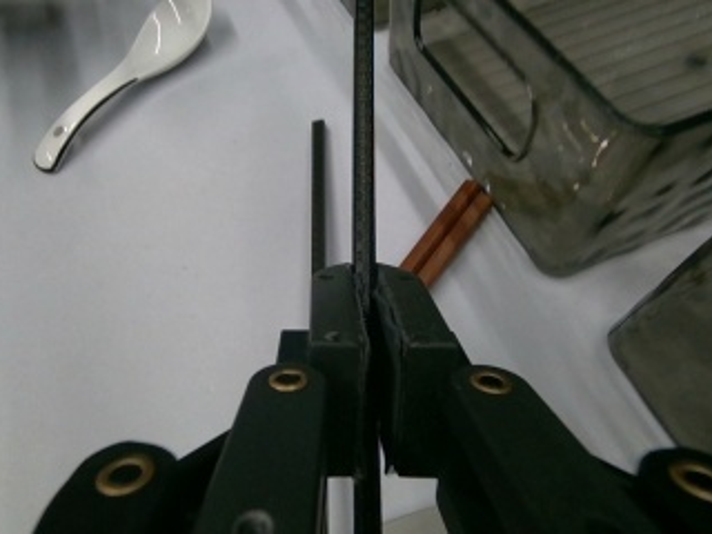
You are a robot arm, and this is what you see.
Which is farther out, the point at (127, 194) or the thin black chopstick seen at (366, 134)?
point at (127, 194)
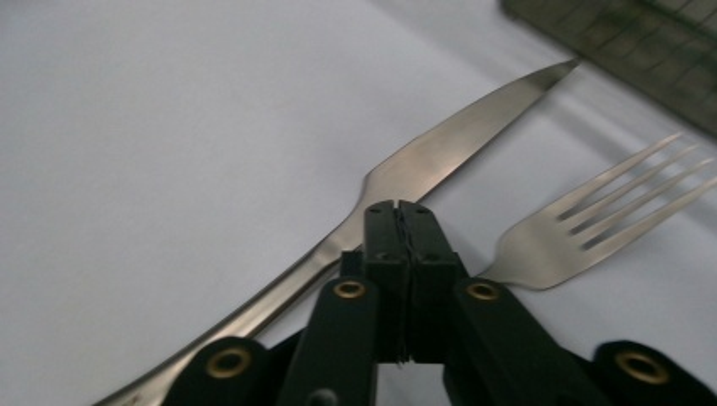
Which is farther out, the fork seen at (582, 229) or the point at (210, 95)?
point at (210, 95)
